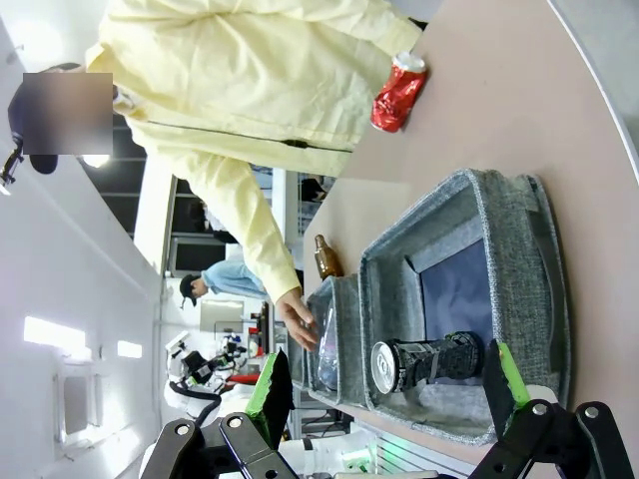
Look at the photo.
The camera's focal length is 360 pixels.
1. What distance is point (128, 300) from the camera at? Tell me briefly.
The z-distance from the camera to point (128, 300) is 4.21 metres.
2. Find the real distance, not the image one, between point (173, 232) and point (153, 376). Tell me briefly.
The direct distance between point (173, 232) and point (153, 376) works out to 2.26 metres.
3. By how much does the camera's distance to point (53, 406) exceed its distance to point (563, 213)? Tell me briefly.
The distance from the camera to point (53, 406) exceeds that to point (563, 213) by 2.03 metres.
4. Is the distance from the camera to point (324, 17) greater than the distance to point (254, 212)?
nope
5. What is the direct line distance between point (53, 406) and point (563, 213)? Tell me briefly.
The distance separating point (53, 406) and point (563, 213) is roughly 3.40 metres.
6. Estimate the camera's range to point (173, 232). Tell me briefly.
Along the camera's viewing axis, point (173, 232) is 5.47 metres out.
